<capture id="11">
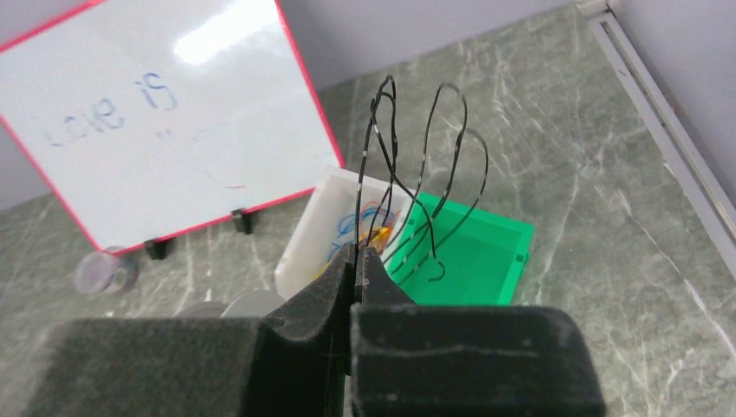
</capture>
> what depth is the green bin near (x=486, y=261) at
17.0 inches.
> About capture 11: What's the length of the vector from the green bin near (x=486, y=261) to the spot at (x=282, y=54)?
13.2 inches.
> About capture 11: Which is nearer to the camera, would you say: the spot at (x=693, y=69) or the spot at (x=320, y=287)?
The spot at (x=320, y=287).
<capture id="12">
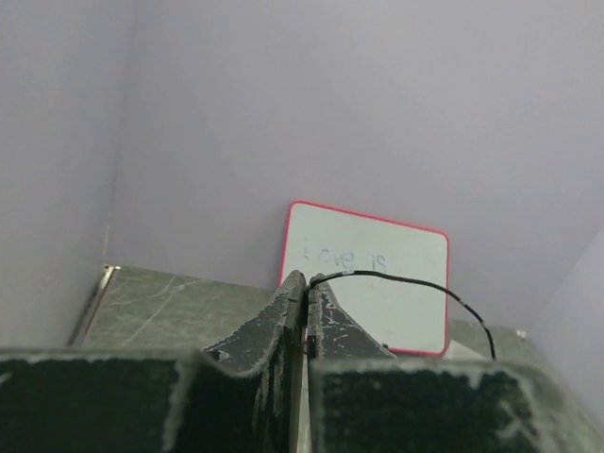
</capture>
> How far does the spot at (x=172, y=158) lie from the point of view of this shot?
33.0 inches.
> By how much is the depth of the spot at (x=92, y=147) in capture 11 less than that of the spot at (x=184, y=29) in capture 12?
8.7 inches.
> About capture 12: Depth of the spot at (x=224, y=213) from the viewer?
35.8 inches.
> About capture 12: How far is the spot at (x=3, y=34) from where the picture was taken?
12.0 inches.
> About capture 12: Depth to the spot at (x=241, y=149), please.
33.4 inches.
